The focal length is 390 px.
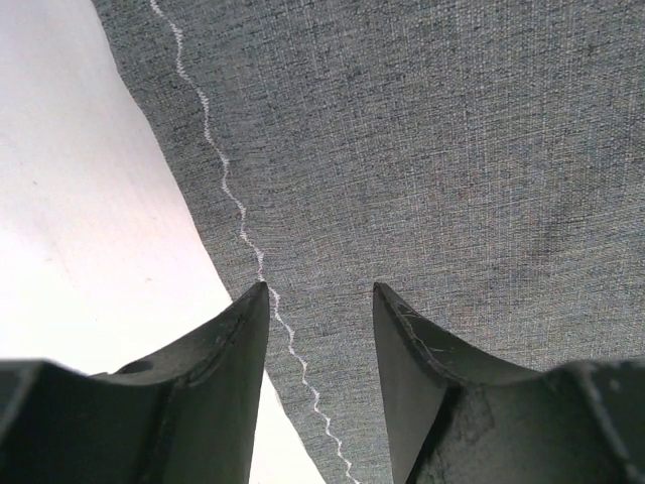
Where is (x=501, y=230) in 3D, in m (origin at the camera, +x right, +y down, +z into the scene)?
(0.070, -0.005, 0.155)

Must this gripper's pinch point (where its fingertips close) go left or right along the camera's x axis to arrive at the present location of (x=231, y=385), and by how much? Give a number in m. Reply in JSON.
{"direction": "left", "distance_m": 0.018}

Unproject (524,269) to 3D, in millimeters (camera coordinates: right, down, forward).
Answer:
(83, 11, 163)

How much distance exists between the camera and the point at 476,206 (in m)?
0.150

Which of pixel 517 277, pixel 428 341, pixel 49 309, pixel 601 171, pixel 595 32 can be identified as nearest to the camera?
pixel 428 341

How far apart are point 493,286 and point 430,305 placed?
2.8 centimetres

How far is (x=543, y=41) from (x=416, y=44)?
39 millimetres

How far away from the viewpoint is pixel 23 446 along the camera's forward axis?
32 mm

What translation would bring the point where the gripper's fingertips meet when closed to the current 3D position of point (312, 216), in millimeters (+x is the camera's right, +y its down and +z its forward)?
(-3, -29, 11)

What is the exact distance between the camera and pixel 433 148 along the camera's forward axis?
0.461ft

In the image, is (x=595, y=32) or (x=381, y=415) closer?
(x=595, y=32)

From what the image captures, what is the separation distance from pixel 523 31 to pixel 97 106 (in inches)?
5.89

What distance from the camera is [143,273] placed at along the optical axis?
0.610 ft

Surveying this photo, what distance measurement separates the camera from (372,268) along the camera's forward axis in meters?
0.170

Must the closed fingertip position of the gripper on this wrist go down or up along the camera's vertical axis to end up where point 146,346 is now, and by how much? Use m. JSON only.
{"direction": "down", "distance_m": 0.038}

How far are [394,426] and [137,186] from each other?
5.27 inches

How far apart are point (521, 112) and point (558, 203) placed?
1.55 inches

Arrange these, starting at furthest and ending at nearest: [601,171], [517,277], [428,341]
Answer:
[517,277], [601,171], [428,341]

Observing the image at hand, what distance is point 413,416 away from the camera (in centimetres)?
7.5

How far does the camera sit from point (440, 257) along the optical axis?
0.164 m

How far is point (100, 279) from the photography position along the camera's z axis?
0.627ft

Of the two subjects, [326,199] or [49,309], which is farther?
[49,309]

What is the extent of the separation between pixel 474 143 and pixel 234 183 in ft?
0.300

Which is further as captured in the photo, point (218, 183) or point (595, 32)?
point (218, 183)

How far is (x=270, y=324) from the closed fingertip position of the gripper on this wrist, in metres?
0.055

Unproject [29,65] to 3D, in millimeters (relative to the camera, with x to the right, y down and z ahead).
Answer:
(-107, -64, 140)

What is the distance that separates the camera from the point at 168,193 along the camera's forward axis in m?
0.162
